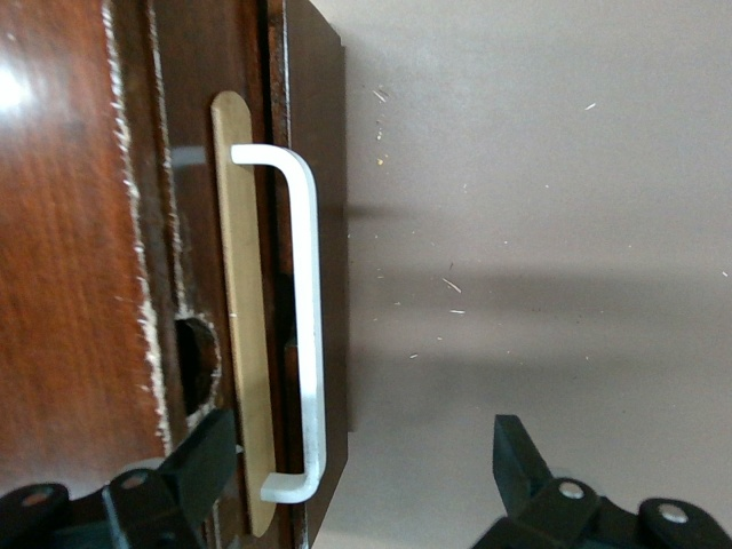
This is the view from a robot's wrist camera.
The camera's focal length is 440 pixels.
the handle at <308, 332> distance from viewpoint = 19.6 centimeters.
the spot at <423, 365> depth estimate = 35.5 centimeters.
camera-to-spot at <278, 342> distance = 23.1 centimeters.
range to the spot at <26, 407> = 16.1 centimeters.
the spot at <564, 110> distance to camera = 29.1 centimeters.
